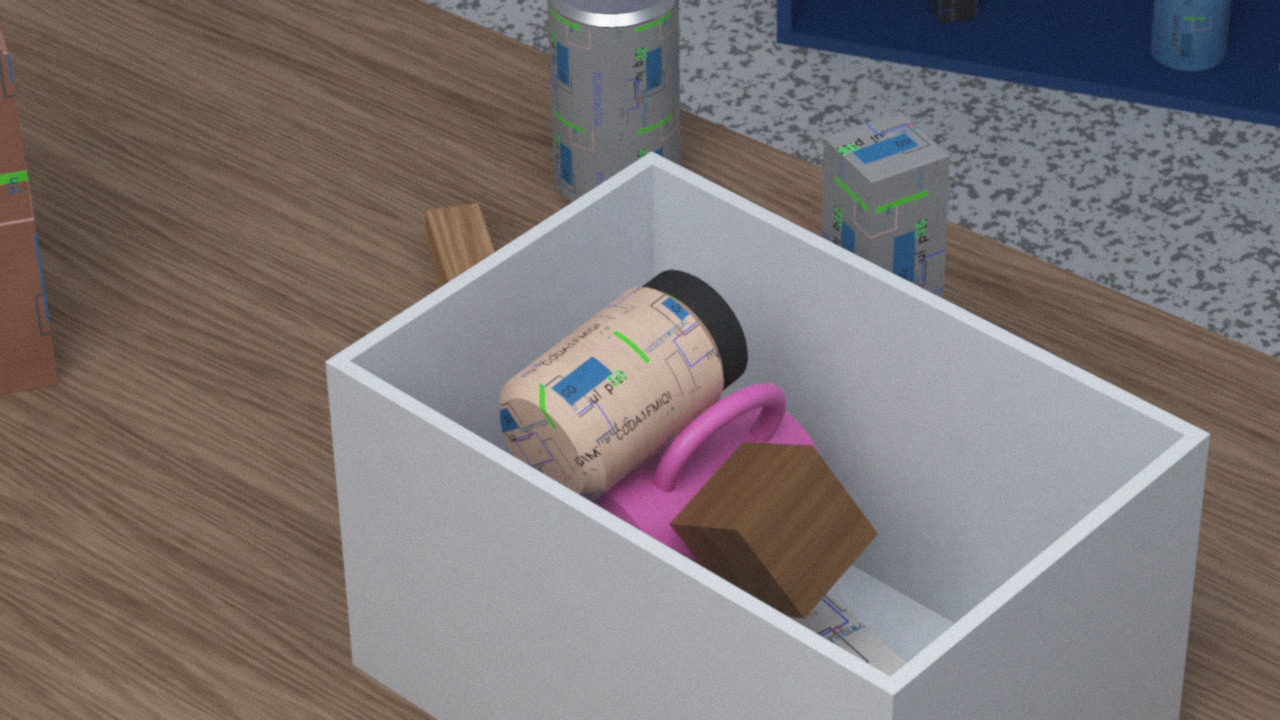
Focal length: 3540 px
- If you measured from the camera, would pixel (658, 61) or the cube at (775, 525) be closer?
- The cube at (775, 525) is closer to the camera.
- If you measured from the camera, would the jar at (624, 383) or pixel (3, 485) be closer?
- The jar at (624, 383) is closer to the camera.
- Estimate the camera's range to pixel (479, 619).
- Around 1.47 meters.
